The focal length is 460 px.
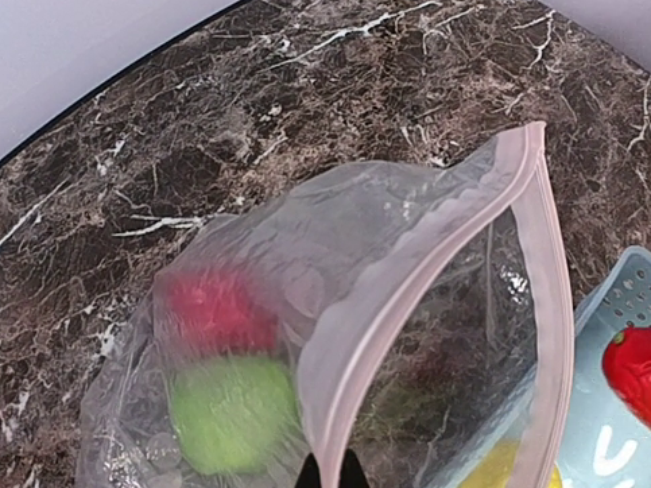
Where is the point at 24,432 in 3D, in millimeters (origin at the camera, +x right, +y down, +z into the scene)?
(-230, 147, 284)

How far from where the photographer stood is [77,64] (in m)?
0.43

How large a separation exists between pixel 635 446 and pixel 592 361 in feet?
0.27

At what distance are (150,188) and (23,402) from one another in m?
0.21

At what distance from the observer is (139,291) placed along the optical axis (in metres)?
0.34

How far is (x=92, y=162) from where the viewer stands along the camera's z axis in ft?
1.32

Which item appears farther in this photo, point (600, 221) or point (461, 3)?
point (461, 3)

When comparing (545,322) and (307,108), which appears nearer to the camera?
(545,322)

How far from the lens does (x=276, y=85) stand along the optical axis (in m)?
0.46

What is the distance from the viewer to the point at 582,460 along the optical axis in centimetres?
28.8

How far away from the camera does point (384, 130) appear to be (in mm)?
432

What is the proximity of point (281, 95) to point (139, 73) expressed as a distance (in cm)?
16.7

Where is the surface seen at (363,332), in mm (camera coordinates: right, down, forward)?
(7, 17, 86)

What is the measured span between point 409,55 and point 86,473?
0.51 m

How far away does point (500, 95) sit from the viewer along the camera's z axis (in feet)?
1.53

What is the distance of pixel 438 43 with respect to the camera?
50.3cm

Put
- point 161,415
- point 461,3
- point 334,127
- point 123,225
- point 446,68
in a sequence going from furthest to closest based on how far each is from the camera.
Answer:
1. point 461,3
2. point 446,68
3. point 334,127
4. point 123,225
5. point 161,415
